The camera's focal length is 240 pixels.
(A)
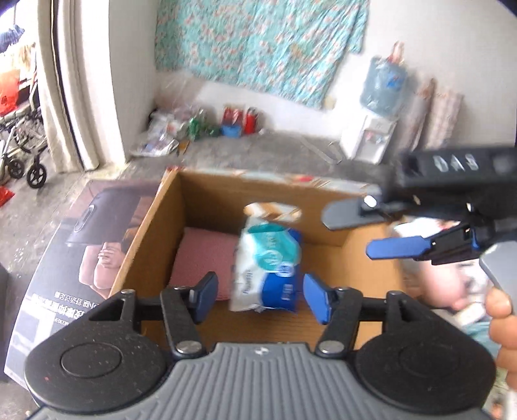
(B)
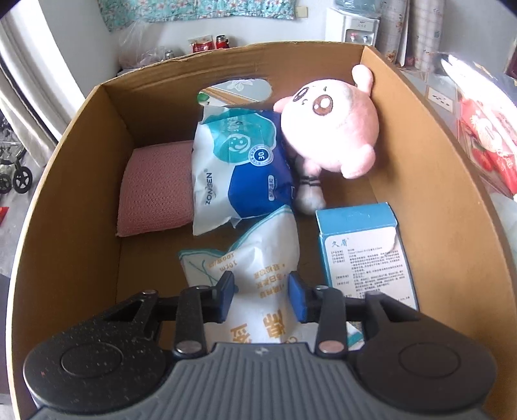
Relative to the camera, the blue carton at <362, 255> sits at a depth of 0.18 meters.
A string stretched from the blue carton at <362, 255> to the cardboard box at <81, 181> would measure 0.25 meters.
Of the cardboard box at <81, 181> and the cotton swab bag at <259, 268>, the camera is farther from the cardboard box.
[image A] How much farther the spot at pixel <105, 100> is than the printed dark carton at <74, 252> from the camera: 0.66 meters.
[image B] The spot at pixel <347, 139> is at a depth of 0.18 meters.
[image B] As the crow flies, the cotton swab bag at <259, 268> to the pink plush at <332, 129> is 0.12 meters.
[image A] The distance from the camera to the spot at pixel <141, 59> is 1.17 meters.
